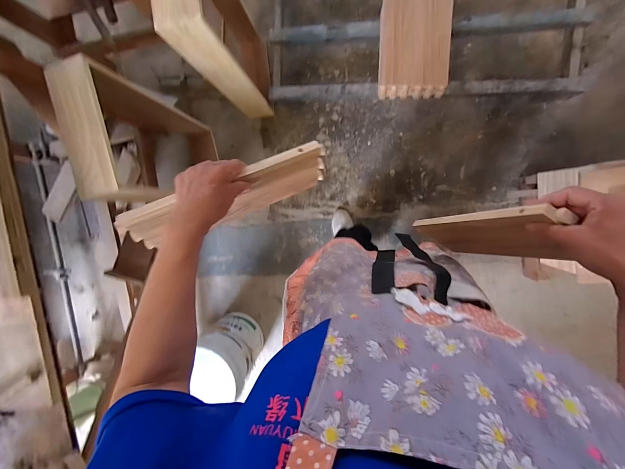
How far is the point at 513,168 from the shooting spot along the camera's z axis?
1140mm

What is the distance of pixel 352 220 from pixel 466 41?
86.9cm

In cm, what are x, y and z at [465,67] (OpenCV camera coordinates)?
(63.1, -68.9, 113.4)

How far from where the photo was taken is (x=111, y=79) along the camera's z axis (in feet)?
2.99

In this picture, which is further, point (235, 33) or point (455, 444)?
point (235, 33)

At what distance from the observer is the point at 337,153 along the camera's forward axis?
1.24m

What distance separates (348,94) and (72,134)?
2.969 ft

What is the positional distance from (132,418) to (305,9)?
1.49 meters

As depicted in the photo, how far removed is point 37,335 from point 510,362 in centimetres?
87.0

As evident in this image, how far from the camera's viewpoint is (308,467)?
0.520 ft

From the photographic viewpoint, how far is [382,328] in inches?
8.81

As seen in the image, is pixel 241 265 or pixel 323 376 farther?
pixel 241 265

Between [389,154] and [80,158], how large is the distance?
106.7 centimetres

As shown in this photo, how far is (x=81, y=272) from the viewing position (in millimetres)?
1360

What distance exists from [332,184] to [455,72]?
2.255 ft

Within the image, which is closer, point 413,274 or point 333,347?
point 333,347

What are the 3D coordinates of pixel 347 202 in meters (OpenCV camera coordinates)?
(0.160, -0.143, 1.252)

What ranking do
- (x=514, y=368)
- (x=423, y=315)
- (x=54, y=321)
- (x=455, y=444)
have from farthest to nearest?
1. (x=54, y=321)
2. (x=423, y=315)
3. (x=514, y=368)
4. (x=455, y=444)

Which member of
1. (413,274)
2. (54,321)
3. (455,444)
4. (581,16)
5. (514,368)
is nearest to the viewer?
(455,444)

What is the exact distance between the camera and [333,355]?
0.21 m

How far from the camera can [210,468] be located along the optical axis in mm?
186

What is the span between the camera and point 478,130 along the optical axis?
3.763 feet

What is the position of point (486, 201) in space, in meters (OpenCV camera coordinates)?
(0.741, -0.141, 1.174)
